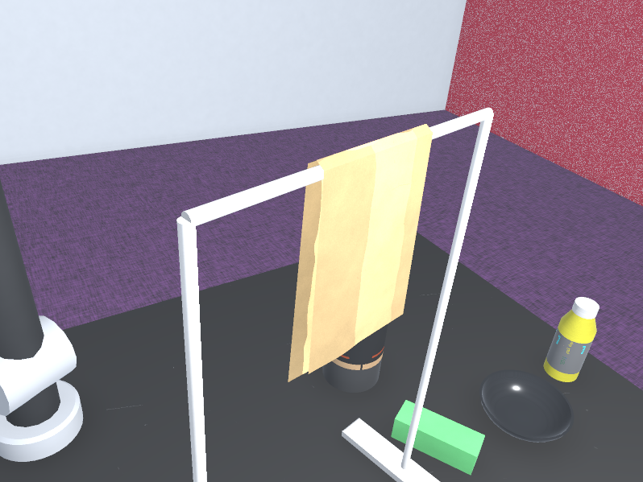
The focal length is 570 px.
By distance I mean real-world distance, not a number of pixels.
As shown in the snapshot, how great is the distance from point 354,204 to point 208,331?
533 millimetres

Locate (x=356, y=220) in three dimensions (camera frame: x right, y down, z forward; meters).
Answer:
(0.021, -0.012, 0.338)

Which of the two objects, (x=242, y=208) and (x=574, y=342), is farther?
(x=574, y=342)

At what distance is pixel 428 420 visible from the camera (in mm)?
661

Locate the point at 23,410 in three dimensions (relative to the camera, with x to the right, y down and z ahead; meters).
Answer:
(-0.311, 0.177, 0.593)

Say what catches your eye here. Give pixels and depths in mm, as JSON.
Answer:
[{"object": "block", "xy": [440, 438], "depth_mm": 640}, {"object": "bottle", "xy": [572, 340], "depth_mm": 744}]

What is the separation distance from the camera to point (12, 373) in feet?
1.817

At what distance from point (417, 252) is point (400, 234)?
66.7 cm

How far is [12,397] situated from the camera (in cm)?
55.4

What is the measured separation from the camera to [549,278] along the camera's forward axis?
2.731 m

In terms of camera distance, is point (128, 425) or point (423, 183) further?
point (128, 425)

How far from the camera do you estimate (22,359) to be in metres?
0.564

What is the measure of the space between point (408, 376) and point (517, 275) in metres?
2.132

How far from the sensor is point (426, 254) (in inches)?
40.66

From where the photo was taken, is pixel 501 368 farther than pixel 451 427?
Yes

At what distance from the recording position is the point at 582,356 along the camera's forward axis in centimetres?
75.4

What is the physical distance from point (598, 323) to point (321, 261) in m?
2.464

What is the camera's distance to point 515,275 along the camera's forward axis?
2.726 m
